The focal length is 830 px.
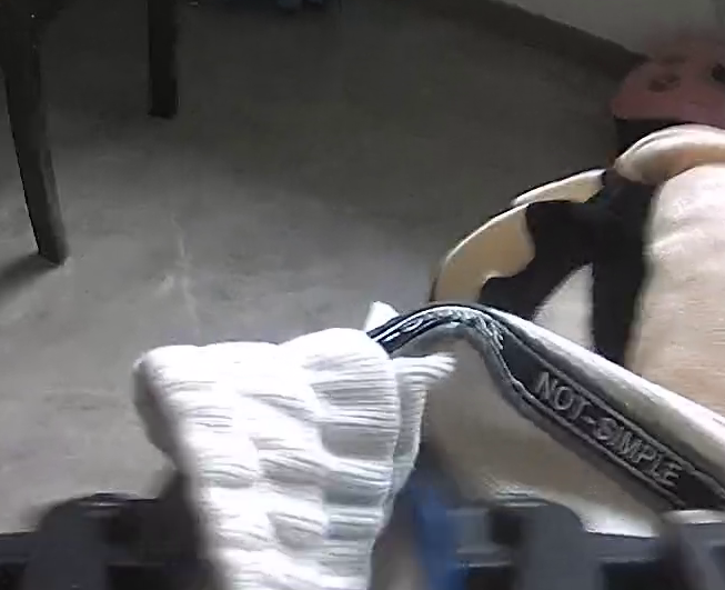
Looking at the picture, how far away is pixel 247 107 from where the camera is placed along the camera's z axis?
4.392 ft

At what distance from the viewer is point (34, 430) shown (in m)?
0.941

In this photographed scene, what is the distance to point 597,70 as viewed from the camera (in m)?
1.558

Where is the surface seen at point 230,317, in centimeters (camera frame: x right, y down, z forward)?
(-17.5, 3.0, 108.4)

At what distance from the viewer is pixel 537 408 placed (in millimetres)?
227

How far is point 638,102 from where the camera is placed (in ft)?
4.306

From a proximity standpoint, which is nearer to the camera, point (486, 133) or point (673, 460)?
point (673, 460)

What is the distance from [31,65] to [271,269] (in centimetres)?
44.1

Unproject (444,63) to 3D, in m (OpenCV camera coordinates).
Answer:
(0.155, -0.427, 1.487)

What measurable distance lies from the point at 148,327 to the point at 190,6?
2.426 ft

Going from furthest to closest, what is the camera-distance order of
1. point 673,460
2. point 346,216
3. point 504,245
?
1. point 346,216
2. point 504,245
3. point 673,460

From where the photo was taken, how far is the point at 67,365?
1002 mm

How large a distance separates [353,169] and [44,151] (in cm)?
50.0

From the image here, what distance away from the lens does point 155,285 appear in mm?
1100

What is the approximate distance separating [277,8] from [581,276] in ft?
4.277

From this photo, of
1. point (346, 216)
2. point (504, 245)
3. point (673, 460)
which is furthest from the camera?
point (346, 216)

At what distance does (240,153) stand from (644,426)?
1.108 m

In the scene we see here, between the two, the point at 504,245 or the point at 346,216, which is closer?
the point at 504,245

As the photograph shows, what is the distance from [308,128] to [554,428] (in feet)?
3.789

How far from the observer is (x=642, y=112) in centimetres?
129.1

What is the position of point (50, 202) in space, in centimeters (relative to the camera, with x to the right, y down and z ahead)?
(-40.7, -11.9, 102.1)

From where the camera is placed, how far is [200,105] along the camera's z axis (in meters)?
1.327
